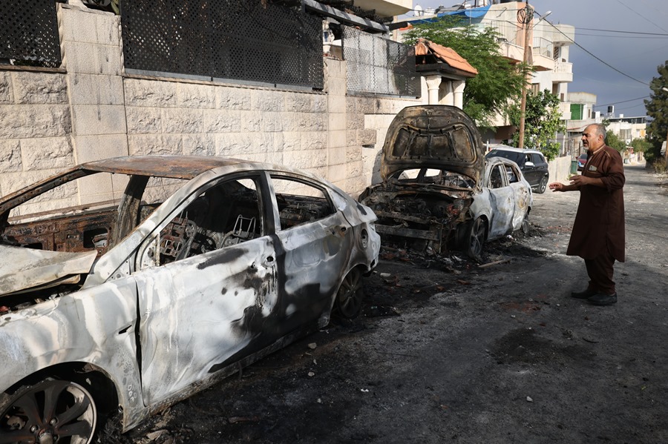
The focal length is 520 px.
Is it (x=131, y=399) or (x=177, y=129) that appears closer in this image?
(x=131, y=399)

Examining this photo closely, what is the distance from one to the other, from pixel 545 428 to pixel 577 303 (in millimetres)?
3158

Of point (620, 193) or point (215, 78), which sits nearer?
point (620, 193)

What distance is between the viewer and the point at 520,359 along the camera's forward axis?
478 cm

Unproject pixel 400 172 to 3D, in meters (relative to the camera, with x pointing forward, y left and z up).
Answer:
(9.69, -1.23, 0.92)

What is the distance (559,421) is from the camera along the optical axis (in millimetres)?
3779

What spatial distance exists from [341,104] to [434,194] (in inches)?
152

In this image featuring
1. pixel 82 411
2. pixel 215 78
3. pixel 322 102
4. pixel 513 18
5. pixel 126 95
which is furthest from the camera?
pixel 513 18

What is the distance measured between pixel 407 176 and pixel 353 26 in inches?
163

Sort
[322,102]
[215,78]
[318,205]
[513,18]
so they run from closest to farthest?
[318,205]
[215,78]
[322,102]
[513,18]

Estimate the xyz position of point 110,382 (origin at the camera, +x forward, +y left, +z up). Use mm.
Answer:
(3240, 1384, -991)

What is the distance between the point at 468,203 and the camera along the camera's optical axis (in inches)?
322

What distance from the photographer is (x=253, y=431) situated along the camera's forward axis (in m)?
3.55

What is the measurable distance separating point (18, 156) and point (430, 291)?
5.21m

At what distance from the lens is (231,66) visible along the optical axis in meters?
8.73

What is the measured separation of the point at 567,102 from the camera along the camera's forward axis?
52.1 m

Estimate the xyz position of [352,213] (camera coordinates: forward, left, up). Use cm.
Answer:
(531, -19, 8)

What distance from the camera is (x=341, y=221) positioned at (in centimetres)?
508

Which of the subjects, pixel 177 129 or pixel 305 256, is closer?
pixel 305 256

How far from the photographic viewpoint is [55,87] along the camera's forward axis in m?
6.27

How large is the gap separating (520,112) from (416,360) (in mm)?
22307

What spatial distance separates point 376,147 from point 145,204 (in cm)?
870

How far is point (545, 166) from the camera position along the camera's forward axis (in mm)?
19141
